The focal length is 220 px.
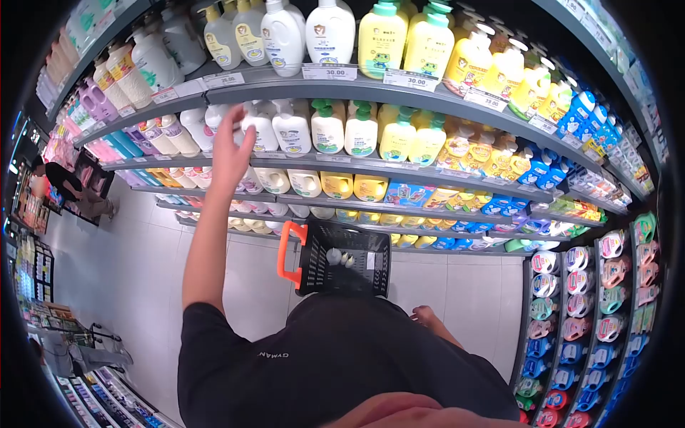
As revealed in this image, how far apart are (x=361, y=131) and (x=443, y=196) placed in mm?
459

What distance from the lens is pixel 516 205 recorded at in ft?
2.664

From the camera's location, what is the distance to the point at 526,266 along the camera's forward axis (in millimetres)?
1529

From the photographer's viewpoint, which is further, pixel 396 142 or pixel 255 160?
pixel 255 160

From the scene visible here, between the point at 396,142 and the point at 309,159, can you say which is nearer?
the point at 396,142

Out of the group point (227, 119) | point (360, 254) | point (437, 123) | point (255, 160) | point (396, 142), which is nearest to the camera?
point (227, 119)

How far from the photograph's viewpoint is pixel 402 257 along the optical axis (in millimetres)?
1767

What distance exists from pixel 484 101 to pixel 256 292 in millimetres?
1647

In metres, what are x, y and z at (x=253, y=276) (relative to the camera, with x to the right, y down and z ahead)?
(-0.675, 0.502, 1.571)

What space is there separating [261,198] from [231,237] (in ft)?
3.042

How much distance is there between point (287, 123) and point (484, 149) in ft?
1.806

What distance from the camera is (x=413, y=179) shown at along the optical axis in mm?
722

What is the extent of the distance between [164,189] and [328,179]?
1.065m

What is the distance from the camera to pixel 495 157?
52.9 centimetres

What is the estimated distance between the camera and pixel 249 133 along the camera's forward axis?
0.343m

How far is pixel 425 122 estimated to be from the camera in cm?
53.6

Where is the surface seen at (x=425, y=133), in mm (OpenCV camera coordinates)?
(221, -201, 512)

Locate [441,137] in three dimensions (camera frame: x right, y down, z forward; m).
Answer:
(0.267, -0.196, 0.511)

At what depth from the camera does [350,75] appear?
34.4 centimetres

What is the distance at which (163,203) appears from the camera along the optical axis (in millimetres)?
1375

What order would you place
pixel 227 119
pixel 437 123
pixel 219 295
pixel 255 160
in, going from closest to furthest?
pixel 227 119
pixel 219 295
pixel 437 123
pixel 255 160

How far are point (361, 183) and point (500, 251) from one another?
5.428 feet
